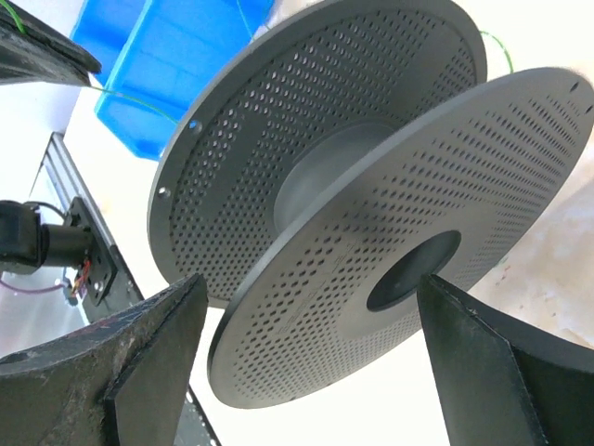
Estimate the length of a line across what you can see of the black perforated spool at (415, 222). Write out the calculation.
True span ≈ 16.1 cm
Edges: (212, 387), (588, 84)
Span in pixels = √((588 - 212)² + (387 - 84)²) = 483 px
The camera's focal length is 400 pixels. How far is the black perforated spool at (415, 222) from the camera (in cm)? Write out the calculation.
Depth = focal length · true span / span in pixels = 400 · 16.1 / 483 = 13.3 cm
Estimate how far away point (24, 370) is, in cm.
6.3
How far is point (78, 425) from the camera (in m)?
0.070
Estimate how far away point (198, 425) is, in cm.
42.0
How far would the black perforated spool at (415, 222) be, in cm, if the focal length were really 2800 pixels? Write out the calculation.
Depth = focal length · true span / span in pixels = 2800 · 16.1 / 483 = 93.3 cm
